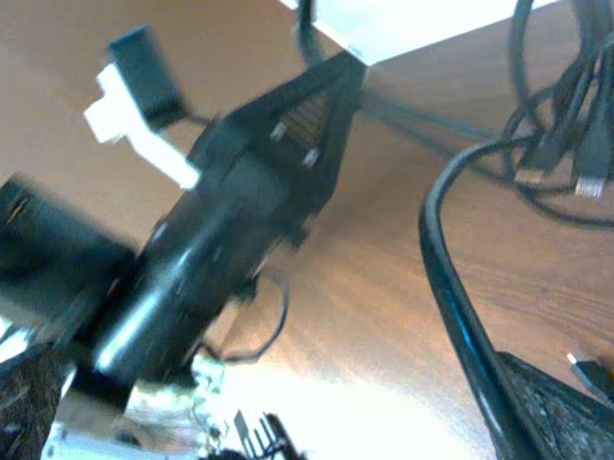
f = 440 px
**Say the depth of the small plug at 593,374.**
349 millimetres

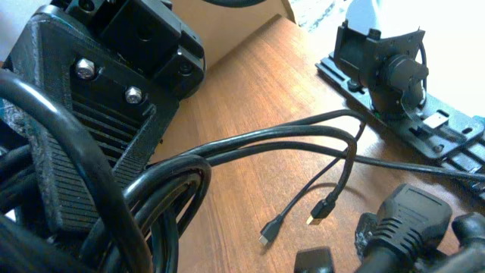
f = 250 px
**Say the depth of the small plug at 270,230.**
385 millimetres

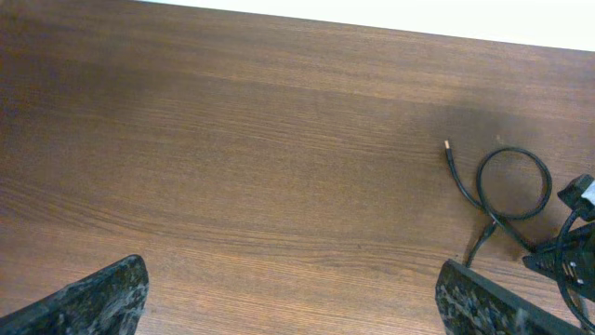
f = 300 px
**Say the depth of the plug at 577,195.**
322 millimetres

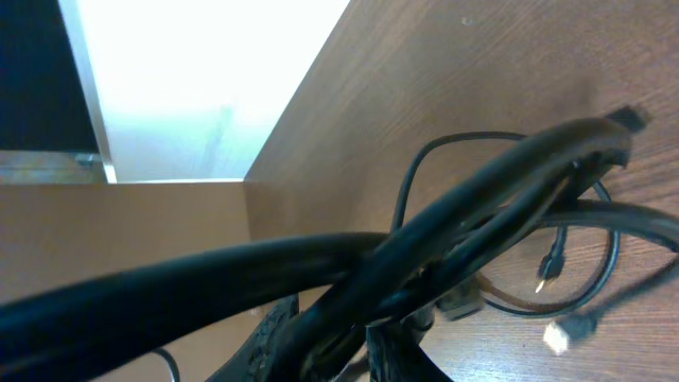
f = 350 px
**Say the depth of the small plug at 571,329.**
270 millimetres

